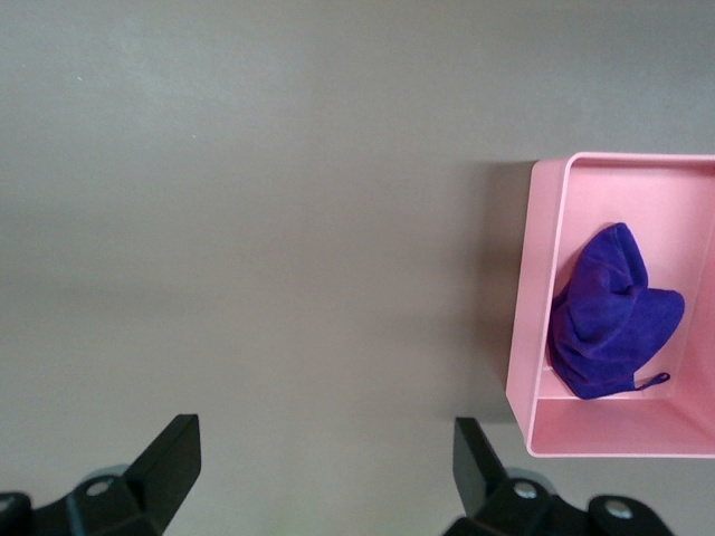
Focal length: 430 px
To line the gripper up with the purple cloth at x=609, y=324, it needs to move 29 cm right.
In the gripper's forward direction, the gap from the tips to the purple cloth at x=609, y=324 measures 31 cm.
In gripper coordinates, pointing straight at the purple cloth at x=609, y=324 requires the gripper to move down.
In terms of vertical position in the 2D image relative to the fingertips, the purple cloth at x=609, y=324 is further up.
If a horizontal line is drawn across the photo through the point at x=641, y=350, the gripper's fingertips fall below it.
